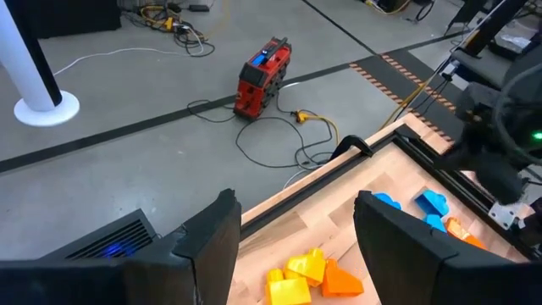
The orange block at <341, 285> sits 0.406 m from the gripper's fingertips.
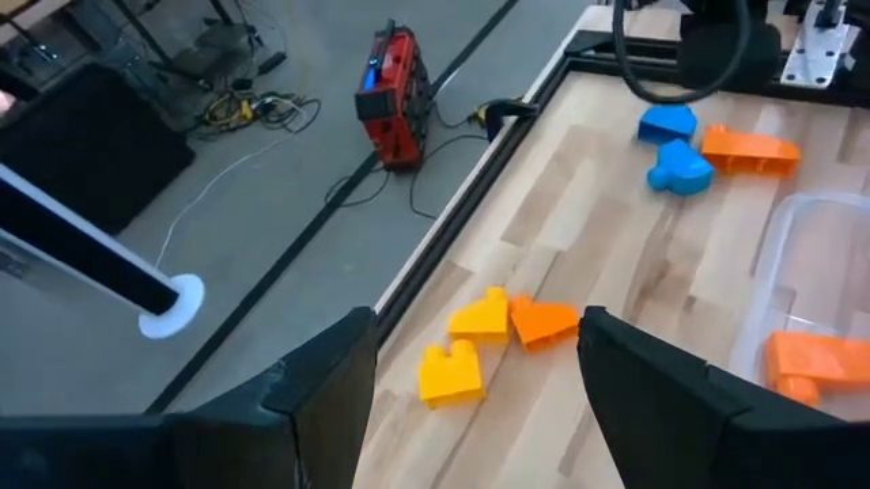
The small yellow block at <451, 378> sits 0.353 m from the gripper's fingertips.
